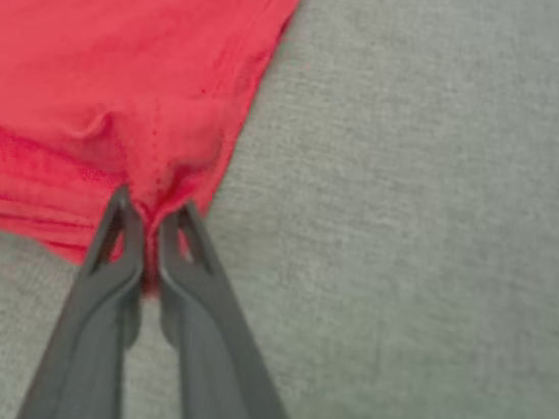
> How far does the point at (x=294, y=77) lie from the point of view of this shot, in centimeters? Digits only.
20.3
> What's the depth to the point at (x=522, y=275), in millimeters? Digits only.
176
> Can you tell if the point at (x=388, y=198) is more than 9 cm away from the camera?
yep
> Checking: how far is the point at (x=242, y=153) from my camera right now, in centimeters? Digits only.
18.1
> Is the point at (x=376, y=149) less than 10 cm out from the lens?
nope
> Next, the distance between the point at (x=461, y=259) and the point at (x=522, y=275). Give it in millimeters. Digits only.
18
